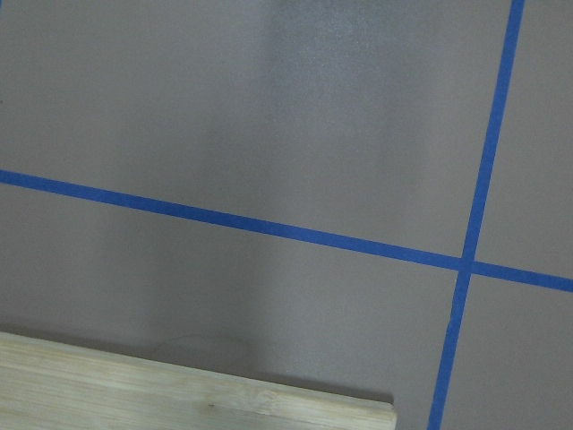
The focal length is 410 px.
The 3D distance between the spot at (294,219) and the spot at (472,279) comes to 15 centimetres.
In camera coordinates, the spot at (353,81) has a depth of 32 centimetres.
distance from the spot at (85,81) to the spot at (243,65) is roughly 12 centimetres
